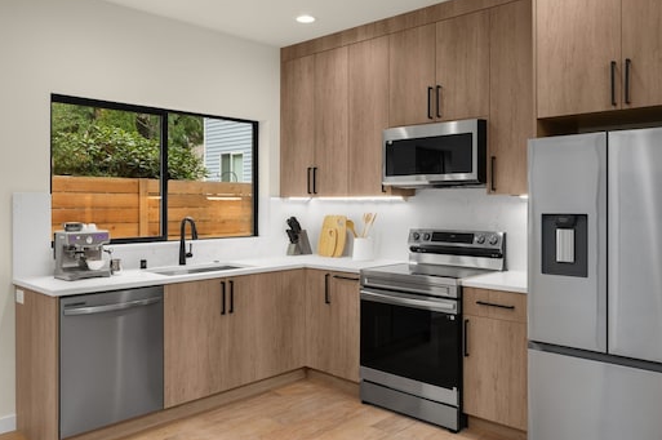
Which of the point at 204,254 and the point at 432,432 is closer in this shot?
the point at 432,432

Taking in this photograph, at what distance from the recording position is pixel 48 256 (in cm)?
340

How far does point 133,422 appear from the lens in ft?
10.8

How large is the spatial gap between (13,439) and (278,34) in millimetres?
3188

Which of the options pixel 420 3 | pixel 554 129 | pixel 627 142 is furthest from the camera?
pixel 420 3

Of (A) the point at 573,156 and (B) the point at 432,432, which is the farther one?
(B) the point at 432,432

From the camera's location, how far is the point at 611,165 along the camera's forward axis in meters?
2.47

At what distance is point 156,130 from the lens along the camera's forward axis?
159 inches

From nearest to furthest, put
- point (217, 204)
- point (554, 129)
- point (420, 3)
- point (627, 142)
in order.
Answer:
point (627, 142) → point (554, 129) → point (420, 3) → point (217, 204)

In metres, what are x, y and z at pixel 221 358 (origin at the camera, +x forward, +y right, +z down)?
(3.67, -0.71, 0.89)

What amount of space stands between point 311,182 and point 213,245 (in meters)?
0.92

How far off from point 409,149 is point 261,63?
5.14 ft

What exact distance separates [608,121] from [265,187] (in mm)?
2648

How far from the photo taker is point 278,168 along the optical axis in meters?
4.75

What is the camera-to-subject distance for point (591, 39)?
2.68 meters

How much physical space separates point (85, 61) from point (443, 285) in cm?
261

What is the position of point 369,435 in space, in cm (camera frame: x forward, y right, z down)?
(326, 22, 122)

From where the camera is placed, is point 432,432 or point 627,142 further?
point 432,432

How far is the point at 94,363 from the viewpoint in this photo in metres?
3.08

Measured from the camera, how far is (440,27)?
367cm

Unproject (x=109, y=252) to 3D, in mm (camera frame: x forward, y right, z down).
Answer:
(3495, -1371, 198)

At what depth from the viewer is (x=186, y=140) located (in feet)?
13.9

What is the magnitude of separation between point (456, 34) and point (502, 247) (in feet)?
4.61
